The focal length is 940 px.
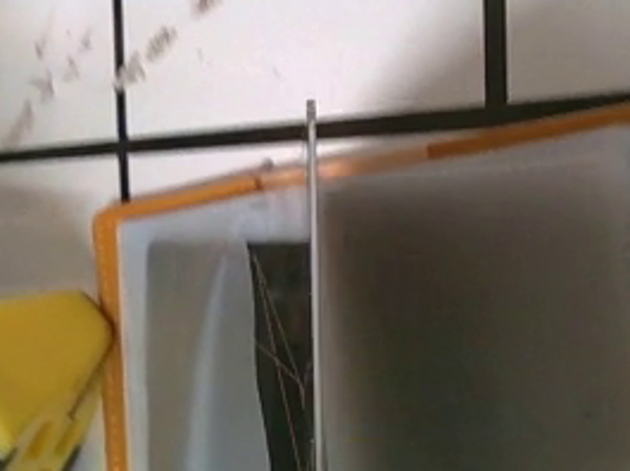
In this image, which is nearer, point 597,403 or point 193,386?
point 597,403

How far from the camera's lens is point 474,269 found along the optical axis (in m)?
0.13

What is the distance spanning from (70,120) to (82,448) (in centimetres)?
8.1

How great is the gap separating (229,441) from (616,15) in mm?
107

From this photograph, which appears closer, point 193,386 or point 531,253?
point 531,253

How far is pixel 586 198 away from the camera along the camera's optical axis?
0.12 metres

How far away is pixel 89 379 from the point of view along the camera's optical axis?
20.6 centimetres

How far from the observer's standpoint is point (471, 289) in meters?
0.13

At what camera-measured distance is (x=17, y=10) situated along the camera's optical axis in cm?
24.1

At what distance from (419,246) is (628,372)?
36 mm

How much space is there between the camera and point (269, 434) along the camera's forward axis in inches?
6.87

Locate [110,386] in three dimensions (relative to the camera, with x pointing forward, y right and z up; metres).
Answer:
(0.215, -0.047, -0.035)

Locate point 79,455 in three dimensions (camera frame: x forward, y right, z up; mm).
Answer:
(233, -59, -55)

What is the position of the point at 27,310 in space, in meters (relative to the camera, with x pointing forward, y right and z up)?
(0.203, -0.063, -0.016)

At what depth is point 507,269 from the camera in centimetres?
12.7

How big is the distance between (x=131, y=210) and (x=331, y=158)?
62 millimetres

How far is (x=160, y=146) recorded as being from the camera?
20.0 centimetres

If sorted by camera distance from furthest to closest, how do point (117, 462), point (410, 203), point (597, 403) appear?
point (117, 462)
point (410, 203)
point (597, 403)

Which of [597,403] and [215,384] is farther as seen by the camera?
[215,384]

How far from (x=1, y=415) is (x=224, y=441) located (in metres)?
0.04

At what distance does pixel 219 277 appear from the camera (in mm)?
184

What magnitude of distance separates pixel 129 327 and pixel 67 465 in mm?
49

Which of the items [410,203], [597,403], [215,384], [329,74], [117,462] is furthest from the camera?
[117,462]
